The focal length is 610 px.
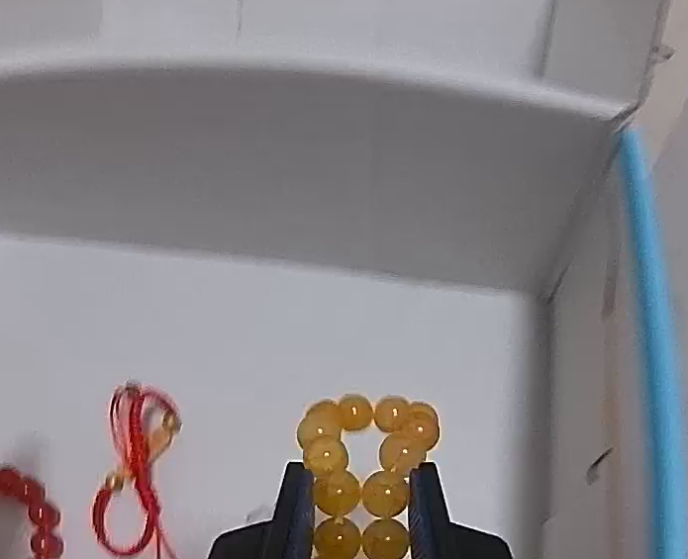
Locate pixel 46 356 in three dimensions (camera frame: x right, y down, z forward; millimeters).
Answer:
(-154, 37, 286)

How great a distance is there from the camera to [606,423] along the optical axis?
0.179 meters

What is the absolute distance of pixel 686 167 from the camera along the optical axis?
36.1cm

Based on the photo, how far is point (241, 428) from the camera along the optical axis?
10.32 inches

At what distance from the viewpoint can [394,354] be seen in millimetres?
281

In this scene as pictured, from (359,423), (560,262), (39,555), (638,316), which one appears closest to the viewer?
(359,423)

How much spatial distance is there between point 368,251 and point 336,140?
6.9 cm

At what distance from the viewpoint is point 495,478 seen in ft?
0.805

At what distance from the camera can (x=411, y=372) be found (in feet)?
0.906

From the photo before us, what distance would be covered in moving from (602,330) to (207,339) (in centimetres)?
18.0

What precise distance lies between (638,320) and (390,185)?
124 mm

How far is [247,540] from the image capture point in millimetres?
88

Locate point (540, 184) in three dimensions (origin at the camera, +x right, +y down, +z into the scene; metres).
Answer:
(0.079, -0.040, 0.237)

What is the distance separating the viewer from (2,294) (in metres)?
0.308

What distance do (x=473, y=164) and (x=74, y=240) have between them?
224 mm

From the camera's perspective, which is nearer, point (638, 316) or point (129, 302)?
point (638, 316)

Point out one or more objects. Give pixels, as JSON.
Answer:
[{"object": "red cord bracelet", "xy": [134, 472]}, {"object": "yellow bead bracelet", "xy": [366, 531]}]

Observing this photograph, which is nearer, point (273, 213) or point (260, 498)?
point (260, 498)
